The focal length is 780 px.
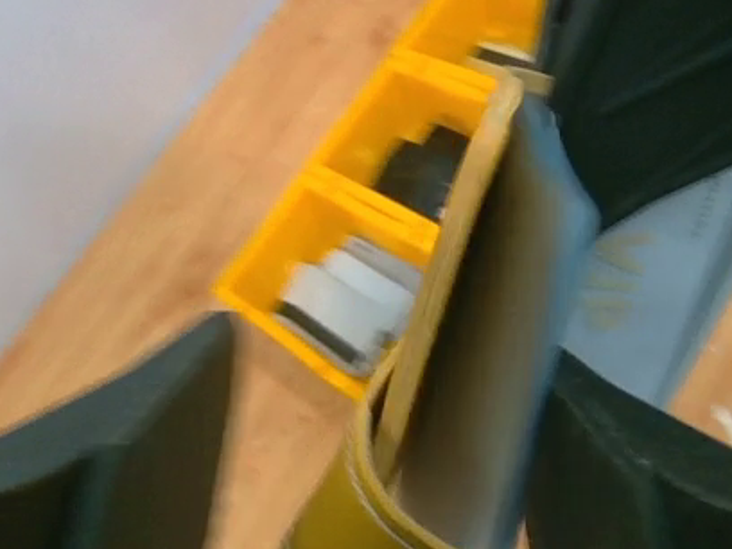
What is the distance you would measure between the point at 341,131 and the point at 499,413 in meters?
0.530

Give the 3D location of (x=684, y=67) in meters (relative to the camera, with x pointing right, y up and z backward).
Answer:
(0.058, 0.038, -0.140)

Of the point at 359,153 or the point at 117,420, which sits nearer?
the point at 117,420

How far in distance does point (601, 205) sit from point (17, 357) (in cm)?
72.2

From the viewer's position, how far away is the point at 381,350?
23.26 inches

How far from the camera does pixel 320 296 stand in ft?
2.057

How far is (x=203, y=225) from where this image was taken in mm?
735

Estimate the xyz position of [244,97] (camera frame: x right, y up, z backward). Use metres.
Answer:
(-0.124, 0.182, -0.787)

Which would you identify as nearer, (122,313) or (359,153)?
(359,153)

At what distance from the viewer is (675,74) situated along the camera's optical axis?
5.53 inches

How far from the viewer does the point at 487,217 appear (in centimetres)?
11.1

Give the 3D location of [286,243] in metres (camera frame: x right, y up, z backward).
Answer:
(-0.064, 0.026, -0.620)

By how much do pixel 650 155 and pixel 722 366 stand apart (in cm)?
40.3

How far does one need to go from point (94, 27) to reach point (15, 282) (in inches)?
10.19

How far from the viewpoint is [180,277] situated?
719 mm

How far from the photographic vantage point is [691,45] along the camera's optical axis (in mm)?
138

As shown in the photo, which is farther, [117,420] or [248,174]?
[248,174]

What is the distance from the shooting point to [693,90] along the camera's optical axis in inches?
5.64

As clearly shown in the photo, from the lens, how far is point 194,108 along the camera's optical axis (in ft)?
2.662

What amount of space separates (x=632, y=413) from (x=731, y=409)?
0.446m

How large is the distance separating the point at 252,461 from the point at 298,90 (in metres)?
0.361

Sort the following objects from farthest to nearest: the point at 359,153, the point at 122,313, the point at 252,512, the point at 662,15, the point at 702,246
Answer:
the point at 122,313, the point at 359,153, the point at 252,512, the point at 702,246, the point at 662,15

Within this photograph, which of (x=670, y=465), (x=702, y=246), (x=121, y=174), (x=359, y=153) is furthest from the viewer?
(x=121, y=174)
